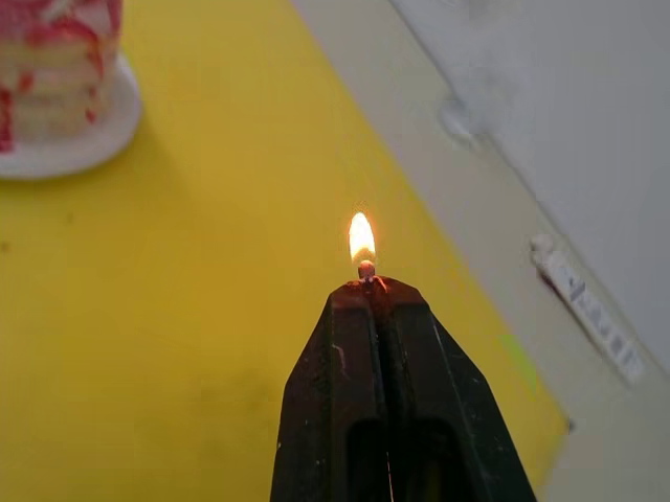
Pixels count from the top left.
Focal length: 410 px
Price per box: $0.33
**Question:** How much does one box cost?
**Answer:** One box costs $0.33.

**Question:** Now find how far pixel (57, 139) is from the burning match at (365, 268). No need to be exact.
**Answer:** Looks like 0.16 m.

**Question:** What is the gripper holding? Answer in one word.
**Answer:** Match

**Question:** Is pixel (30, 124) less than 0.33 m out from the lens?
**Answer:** yes

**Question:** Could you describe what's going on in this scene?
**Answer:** A dark gripper points out over a yellow surface, with a small lit flame at its tip. In the upper left, something cream-colored with red streaks sits on a white round base. To the right is a pale area with a blurry whitish strip that has dark markings on it.

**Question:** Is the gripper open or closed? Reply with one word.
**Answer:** Closed

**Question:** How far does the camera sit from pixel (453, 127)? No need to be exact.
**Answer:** Close to 0.49 m.

